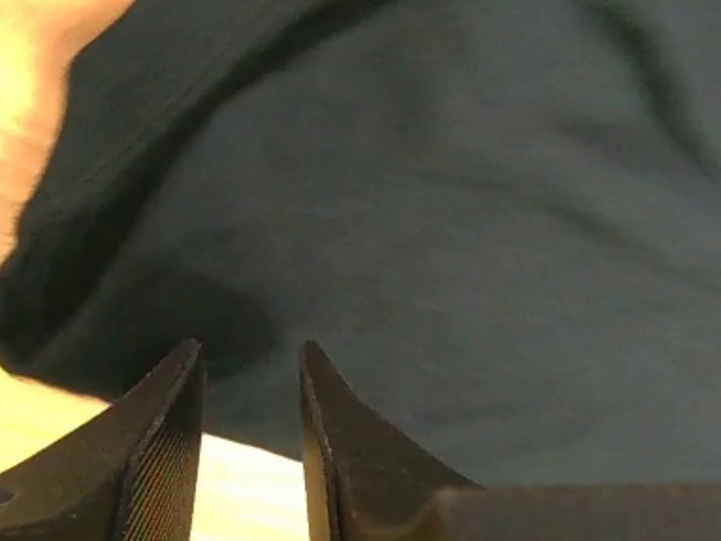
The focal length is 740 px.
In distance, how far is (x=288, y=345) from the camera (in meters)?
0.18

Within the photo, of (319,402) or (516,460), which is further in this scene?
(516,460)

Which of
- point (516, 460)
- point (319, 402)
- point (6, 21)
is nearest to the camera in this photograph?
point (319, 402)

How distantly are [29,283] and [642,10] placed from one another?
15.7cm

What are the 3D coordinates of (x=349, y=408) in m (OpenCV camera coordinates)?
(-0.002, 0.020, 0.107)

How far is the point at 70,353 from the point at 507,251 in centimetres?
11.2

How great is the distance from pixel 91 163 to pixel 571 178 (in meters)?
0.12

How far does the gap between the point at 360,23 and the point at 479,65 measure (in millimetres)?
32

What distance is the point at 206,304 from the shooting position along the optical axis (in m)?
0.17

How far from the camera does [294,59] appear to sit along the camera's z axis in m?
0.16

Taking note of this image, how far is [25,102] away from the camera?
141mm

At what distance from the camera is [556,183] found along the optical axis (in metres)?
0.19

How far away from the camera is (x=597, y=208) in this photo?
199 millimetres

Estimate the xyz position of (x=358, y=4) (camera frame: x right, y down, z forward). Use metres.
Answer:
(-0.001, -0.056, 0.157)

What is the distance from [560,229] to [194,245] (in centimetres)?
9.5

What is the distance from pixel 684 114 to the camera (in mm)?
198

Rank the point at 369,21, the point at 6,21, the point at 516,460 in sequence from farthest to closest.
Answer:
1. the point at 516,460
2. the point at 369,21
3. the point at 6,21

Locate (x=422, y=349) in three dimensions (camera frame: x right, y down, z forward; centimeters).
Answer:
(1.6, 2.1, 19.8)

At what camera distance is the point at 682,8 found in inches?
7.43

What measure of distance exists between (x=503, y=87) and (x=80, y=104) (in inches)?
3.84

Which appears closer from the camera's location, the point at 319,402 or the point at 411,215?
the point at 319,402

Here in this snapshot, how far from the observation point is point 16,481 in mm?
76
